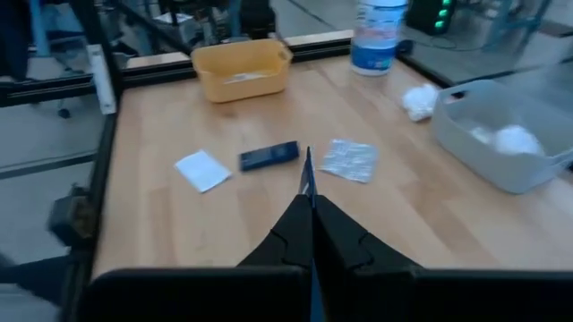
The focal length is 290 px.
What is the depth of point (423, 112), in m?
0.567
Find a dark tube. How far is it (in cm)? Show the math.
Pixel: (268, 156)
Edge pixels: (239, 163), (299, 148)
Apparent size = √((299 - 239)² + (163 - 148)²) = 62 px
Real size ≈ 10.2 cm
Depth = focal length · real size / apparent size = 290 · 10.2 / 62 = 47.7 cm
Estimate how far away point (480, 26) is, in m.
3.492
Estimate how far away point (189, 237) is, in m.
0.383
